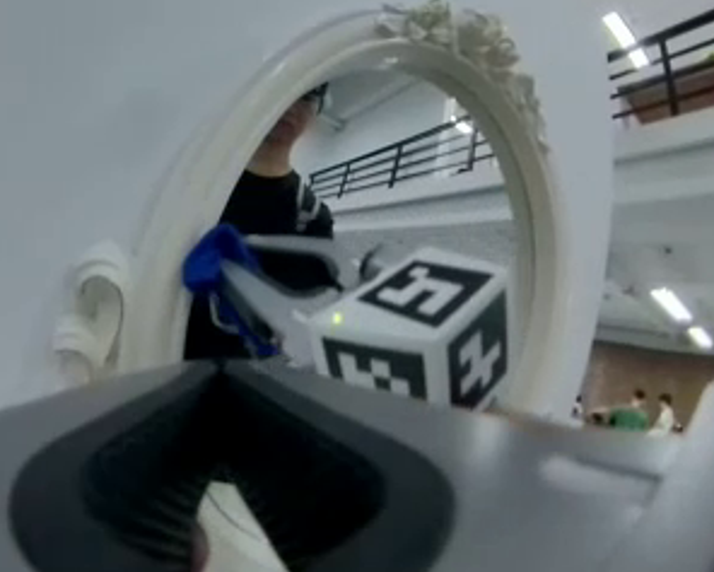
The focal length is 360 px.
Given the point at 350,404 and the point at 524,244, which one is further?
the point at 524,244

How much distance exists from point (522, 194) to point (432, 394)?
1.441 feet

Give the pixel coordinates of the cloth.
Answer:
[213, 269]

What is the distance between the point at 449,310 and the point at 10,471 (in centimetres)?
16.1

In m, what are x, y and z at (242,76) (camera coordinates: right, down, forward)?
(-0.089, -0.178, 0.267)

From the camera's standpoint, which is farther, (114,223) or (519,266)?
(519,266)

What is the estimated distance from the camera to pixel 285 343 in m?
0.227

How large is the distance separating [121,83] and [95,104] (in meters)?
0.029

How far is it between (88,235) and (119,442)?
0.236 metres

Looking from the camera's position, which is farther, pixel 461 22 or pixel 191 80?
pixel 461 22

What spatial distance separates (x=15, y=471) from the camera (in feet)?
0.146

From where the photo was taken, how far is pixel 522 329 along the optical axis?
554mm

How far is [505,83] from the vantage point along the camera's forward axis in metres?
0.435

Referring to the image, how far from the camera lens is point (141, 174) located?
0.241 metres

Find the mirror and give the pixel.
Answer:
(394, 177)

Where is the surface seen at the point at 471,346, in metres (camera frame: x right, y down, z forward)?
(0.051, 0.027, 0.176)

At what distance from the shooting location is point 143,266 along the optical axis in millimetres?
240

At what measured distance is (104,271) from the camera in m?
0.222

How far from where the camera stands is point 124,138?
0.227m
